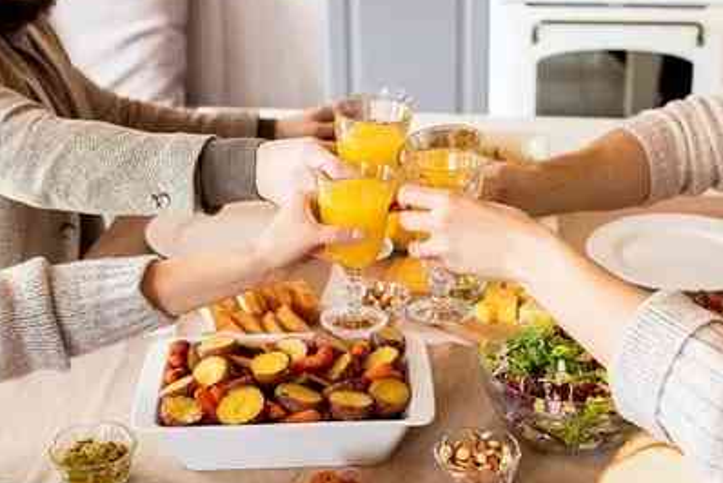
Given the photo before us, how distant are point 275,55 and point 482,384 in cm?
265

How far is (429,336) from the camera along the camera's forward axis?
1700 millimetres

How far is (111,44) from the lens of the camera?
377 centimetres

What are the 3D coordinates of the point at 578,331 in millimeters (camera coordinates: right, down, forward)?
(208, 86, 1239)

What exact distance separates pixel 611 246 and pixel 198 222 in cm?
63

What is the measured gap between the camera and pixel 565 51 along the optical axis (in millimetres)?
3392

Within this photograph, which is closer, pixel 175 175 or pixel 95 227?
pixel 175 175

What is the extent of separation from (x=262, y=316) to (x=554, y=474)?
44 cm

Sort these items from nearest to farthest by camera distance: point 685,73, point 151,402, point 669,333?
point 669,333, point 151,402, point 685,73

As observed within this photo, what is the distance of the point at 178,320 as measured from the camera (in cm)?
165

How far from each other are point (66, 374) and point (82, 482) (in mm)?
266

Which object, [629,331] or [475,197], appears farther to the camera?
[475,197]

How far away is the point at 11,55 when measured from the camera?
2043 mm

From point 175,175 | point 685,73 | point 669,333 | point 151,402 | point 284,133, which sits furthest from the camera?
point 685,73

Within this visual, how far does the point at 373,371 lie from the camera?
4.79ft

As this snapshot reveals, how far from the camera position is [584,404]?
1.41m

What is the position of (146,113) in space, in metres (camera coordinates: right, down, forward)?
(-0.36, -0.22, 2.23)

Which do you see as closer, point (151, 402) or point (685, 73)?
point (151, 402)

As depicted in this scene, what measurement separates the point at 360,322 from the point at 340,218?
17 cm

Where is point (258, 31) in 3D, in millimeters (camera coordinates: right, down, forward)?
(-316, -648, 4066)

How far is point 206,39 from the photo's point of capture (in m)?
4.08

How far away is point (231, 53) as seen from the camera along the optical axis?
4105mm

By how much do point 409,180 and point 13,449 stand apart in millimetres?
540
